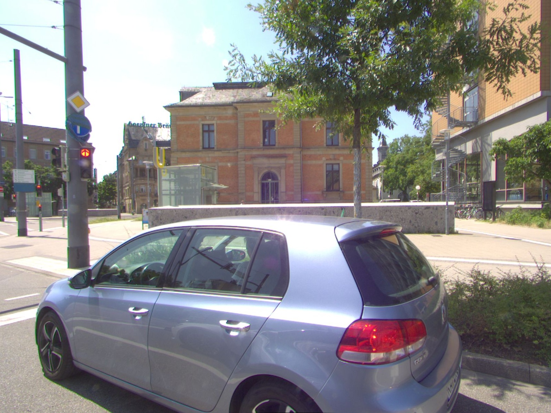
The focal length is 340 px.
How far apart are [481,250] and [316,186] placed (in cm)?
2395

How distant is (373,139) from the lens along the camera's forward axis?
5704mm

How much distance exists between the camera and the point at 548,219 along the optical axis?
18032mm

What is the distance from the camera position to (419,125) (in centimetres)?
497

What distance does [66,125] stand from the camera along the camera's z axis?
921cm

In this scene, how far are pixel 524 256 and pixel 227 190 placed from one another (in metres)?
28.1

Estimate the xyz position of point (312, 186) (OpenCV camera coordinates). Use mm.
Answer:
(3672, -1867, 33181)

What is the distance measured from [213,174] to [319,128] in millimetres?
22696

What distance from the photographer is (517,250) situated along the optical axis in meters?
9.46

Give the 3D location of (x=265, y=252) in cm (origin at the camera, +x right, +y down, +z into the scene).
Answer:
(-9, 41, 309)

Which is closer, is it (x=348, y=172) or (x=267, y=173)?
(x=348, y=172)

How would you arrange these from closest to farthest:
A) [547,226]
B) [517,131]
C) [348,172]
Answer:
[547,226], [517,131], [348,172]

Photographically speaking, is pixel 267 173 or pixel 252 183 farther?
pixel 267 173

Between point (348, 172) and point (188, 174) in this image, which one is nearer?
point (188, 174)

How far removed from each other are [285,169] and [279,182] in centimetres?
132

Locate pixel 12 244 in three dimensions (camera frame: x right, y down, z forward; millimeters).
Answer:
(-11826, 1643, 15823)

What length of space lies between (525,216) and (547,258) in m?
12.9

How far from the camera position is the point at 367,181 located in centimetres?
3260

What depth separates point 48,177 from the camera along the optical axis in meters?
77.0

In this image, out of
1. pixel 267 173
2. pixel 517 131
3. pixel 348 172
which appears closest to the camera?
pixel 517 131

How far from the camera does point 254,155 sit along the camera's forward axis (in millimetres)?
32973

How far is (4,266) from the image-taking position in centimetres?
1012

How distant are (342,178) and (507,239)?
69.3 feet
